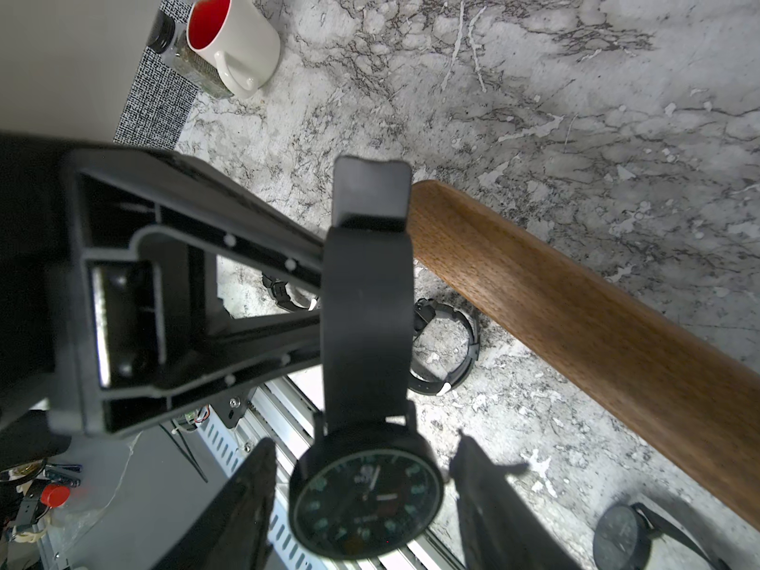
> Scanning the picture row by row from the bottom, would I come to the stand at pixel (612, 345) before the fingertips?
No
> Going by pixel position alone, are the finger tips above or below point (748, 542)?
Above
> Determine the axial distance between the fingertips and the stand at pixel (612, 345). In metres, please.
0.063 metres
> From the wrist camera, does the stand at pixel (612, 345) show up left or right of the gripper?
Right
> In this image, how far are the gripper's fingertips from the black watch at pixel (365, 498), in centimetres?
1.5 centimetres
